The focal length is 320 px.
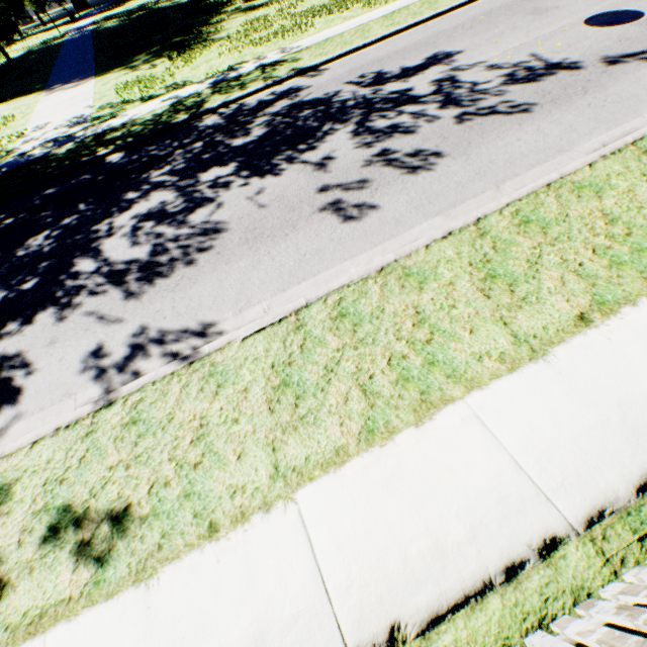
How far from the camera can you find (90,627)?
2582mm

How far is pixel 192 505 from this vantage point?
2963 millimetres

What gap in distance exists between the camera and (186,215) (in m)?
6.37

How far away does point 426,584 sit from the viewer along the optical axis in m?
2.30

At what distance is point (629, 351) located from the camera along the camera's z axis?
2.95 metres

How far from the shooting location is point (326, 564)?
2494 mm

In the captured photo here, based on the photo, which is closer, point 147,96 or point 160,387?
point 160,387

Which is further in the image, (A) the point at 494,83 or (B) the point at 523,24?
(B) the point at 523,24

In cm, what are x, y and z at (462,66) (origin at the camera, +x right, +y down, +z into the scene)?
(335, -619, 779)

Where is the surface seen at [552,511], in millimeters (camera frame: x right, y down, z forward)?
(1692, 1386, 2391)

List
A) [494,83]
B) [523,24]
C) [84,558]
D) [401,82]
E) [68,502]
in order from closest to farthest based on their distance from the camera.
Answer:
1. [84,558]
2. [68,502]
3. [494,83]
4. [401,82]
5. [523,24]

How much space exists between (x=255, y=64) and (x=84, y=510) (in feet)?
46.0

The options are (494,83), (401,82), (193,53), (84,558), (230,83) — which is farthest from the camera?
(193,53)

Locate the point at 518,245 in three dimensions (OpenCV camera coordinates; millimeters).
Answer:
(2385, -960, 3965)

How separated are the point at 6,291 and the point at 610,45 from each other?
43.0 ft

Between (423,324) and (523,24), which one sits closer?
(423,324)

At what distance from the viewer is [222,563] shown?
2646mm

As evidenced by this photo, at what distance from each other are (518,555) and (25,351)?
6.64m

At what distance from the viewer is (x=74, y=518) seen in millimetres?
3135

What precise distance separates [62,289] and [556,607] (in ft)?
24.9

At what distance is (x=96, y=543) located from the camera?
295 cm

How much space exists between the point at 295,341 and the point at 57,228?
705cm

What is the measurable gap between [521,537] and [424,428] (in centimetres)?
99
